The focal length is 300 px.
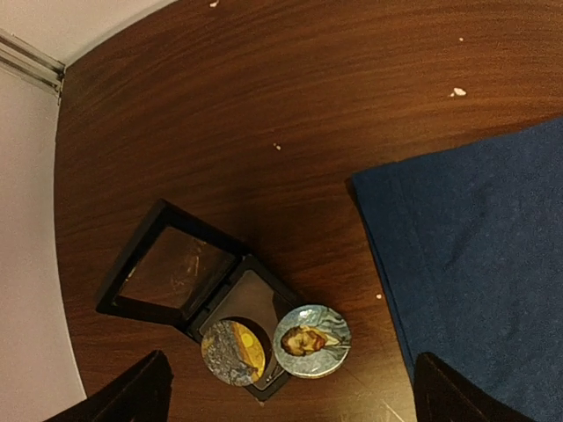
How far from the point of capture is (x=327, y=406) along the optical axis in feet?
0.534

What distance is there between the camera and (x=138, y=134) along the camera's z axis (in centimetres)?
21.2

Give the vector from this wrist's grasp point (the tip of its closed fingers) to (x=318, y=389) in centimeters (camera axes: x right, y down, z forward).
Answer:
(1.7, 5.4, 7.2)

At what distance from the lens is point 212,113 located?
0.647ft

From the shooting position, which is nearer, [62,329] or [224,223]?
[224,223]

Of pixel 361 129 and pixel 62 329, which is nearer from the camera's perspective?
pixel 361 129

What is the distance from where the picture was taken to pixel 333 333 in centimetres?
15.4

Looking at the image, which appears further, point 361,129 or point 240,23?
point 240,23

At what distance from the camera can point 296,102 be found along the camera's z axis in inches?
7.25

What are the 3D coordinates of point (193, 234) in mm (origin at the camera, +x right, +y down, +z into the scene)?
(-48, 8, 143)

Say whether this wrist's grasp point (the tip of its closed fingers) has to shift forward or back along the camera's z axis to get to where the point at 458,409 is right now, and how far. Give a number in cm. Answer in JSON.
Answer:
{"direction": "back", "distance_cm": 3.3}

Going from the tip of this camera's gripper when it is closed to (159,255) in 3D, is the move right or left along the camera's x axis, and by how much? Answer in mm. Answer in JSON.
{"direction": "left", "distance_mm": 65}

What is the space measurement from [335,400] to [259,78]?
22.2 centimetres

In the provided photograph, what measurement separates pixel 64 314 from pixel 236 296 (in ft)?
0.643

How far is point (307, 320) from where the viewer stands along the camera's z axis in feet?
0.510

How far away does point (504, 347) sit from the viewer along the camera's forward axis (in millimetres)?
140

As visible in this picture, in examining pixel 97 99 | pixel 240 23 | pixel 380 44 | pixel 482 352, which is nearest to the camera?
pixel 482 352

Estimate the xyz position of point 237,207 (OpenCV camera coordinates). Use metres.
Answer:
(-0.033, -0.007, 0.187)

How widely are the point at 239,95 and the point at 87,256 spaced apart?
0.185 m

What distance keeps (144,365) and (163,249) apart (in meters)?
0.068

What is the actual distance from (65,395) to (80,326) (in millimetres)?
82

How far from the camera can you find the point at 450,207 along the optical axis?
0.156 meters

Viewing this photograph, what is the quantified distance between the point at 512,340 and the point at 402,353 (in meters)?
0.075

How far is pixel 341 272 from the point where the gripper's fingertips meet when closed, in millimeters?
85

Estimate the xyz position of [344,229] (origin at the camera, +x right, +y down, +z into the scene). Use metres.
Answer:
(0.032, 0.006, 0.171)

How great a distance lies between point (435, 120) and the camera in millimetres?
164

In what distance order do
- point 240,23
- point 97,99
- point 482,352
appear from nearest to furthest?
1. point 482,352
2. point 240,23
3. point 97,99
